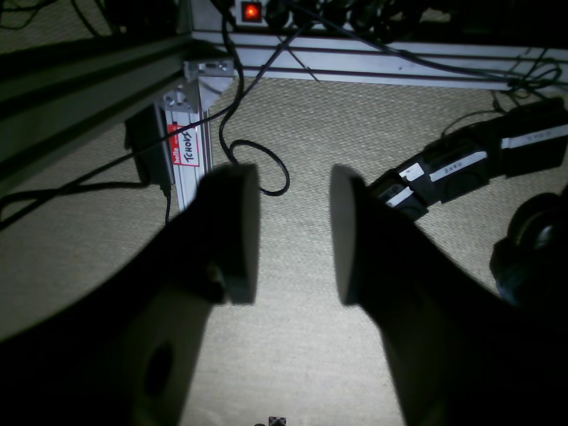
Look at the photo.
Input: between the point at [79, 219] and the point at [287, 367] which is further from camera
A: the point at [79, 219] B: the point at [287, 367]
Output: B: the point at [287, 367]
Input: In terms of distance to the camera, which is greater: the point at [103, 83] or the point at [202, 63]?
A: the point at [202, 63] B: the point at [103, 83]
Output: A: the point at [202, 63]
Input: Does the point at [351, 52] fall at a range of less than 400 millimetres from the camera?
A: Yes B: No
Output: B: No
